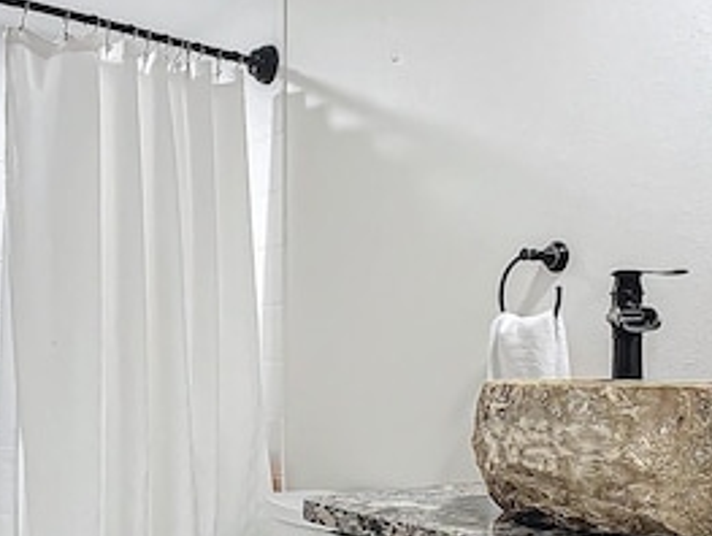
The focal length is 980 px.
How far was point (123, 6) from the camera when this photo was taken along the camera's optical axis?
286 cm

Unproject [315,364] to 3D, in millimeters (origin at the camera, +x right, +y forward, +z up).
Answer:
(-107, 2491, -250)

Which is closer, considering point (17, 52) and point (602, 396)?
point (602, 396)

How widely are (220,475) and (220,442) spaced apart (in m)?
0.08

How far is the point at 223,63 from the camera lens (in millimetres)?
2718

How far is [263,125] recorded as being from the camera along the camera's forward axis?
111 inches

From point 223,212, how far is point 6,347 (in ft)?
2.13

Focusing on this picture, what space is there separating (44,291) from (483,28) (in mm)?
1128

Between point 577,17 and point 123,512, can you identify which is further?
point 123,512

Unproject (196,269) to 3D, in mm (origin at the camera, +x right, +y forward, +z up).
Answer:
(-410, 2480, -7)

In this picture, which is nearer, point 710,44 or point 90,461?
point 710,44

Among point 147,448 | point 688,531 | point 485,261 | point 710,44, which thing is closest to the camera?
point 688,531

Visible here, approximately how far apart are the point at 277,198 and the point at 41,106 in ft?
2.25

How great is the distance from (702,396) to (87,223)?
1.70 meters

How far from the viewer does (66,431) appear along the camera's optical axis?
223cm

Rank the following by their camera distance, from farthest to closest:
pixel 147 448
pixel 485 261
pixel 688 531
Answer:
pixel 147 448 > pixel 485 261 > pixel 688 531

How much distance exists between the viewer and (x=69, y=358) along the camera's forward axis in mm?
2239

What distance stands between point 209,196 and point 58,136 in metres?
0.41

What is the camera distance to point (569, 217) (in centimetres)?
177

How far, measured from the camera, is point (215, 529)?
245cm

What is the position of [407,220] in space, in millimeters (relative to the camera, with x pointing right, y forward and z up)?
(111, 2189, 100)

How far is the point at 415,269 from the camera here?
215 cm

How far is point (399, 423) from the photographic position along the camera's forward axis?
2.14 metres
